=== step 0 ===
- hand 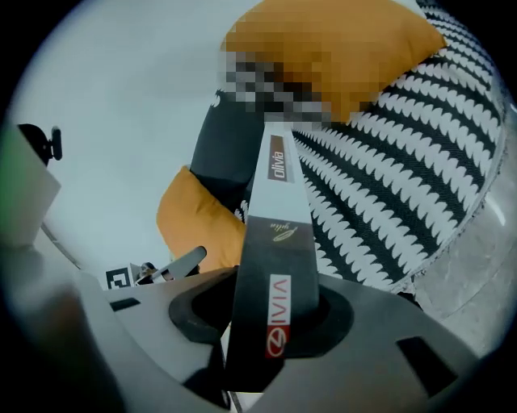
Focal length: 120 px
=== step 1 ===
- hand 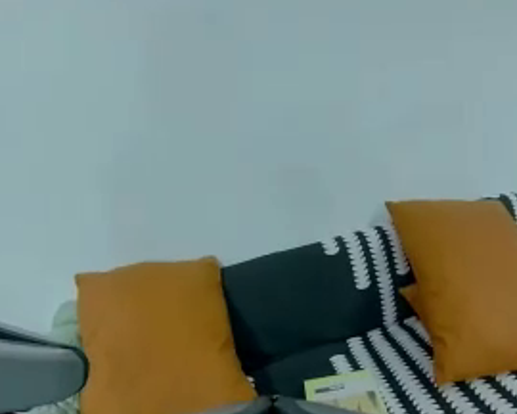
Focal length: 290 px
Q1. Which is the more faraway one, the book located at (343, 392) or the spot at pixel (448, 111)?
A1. The spot at pixel (448, 111).

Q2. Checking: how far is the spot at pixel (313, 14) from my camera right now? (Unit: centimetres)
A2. Roughly 77.3 centimeters.

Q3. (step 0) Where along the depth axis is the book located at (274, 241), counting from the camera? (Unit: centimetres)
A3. Roughly 6.6 centimeters.

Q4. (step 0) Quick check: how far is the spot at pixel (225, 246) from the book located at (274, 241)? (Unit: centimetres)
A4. Roughly 33.0 centimeters.

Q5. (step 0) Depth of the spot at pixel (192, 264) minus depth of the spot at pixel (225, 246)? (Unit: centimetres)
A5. Roughly -16.6 centimeters.

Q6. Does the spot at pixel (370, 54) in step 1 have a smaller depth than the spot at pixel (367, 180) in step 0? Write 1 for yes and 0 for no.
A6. 0

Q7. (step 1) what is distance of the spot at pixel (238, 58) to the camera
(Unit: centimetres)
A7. Roughly 77.3 centimeters.

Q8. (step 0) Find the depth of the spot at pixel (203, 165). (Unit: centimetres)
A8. Roughly 50.2 centimeters.

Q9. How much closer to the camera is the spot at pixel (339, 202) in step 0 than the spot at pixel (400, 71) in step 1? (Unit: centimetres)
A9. 61.5 centimeters.

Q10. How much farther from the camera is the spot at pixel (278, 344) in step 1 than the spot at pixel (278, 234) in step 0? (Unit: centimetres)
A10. 69.3 centimeters.

